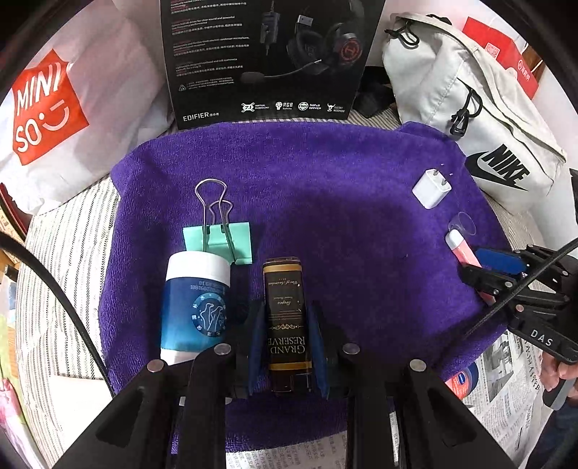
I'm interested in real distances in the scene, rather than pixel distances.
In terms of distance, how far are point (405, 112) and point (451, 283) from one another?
0.234 meters

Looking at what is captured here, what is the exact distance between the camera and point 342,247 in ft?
0.500

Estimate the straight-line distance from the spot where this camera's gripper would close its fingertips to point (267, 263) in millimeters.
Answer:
29

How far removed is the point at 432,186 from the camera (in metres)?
0.166

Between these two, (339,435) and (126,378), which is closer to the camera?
(126,378)

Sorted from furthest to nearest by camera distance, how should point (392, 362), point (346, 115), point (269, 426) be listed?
point (346, 115) > point (392, 362) > point (269, 426)

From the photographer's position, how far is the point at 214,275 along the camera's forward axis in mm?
102

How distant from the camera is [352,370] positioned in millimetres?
67

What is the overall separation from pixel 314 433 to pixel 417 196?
21.4cm

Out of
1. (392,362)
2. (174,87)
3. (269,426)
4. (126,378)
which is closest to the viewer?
(126,378)

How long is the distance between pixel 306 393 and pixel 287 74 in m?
0.266

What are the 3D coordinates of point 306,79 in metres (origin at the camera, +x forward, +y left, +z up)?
(0.183, -0.022, 0.181)

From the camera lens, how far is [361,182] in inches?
7.22

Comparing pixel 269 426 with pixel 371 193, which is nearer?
pixel 269 426

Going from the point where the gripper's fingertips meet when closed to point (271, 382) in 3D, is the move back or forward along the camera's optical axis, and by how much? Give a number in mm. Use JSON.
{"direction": "back", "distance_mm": 28}

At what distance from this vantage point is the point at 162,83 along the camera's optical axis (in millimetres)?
151

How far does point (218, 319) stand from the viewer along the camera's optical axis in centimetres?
9.4

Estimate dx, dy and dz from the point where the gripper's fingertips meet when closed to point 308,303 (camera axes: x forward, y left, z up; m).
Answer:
(0.002, -0.014, 0.003)

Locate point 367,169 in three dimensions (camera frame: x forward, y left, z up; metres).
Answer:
(0.191, -0.077, 0.077)

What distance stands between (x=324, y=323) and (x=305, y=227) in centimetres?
7.9

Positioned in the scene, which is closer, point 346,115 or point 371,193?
point 371,193

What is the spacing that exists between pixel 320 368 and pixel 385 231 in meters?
0.125

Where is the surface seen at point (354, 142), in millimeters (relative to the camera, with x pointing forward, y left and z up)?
(181, -63, 100)

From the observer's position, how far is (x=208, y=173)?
163 millimetres

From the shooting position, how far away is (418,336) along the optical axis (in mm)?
128

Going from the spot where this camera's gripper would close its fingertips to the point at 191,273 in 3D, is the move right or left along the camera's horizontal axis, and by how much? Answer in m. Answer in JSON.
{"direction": "left", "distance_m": 0.044}

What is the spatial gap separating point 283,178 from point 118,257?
0.441 feet
